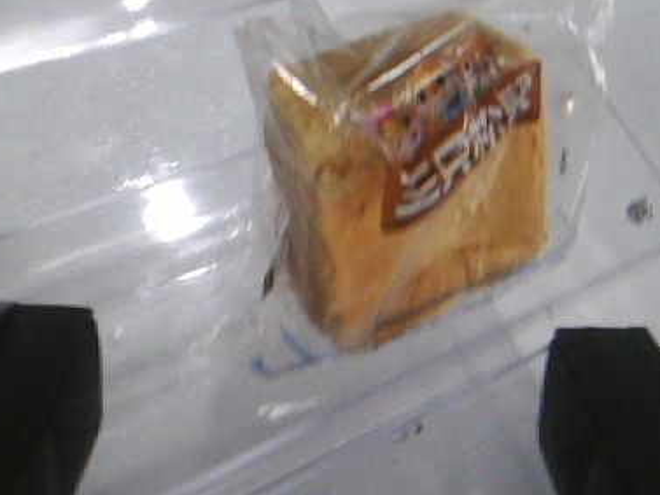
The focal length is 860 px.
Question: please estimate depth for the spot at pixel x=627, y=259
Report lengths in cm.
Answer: 42.1 cm

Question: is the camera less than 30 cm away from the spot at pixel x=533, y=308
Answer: no

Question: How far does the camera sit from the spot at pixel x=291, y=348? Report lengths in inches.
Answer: 9.3 in

